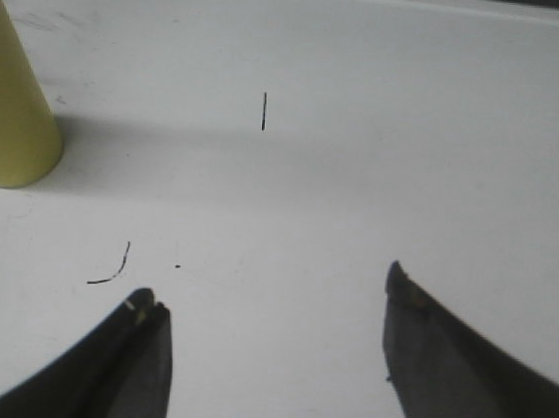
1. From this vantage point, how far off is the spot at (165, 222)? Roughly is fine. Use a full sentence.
The image puts the spot at (165, 222) at a depth of 13 inches.
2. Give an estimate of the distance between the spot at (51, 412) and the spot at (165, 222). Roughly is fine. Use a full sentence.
In the real scene, the spot at (51, 412) and the spot at (165, 222) are separated by 11 inches, point to point.
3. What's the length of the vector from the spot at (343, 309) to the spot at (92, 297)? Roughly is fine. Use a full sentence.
The 3D distance between the spot at (343, 309) and the spot at (92, 297) comes to 6 inches.
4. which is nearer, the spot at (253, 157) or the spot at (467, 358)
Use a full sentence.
Between the spot at (467, 358) and the spot at (253, 157), the nearer to the camera turns out to be the spot at (467, 358).
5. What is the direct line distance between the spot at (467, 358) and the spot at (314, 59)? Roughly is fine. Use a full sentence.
Measured point to point, the spot at (467, 358) and the spot at (314, 59) are 15 inches apart.
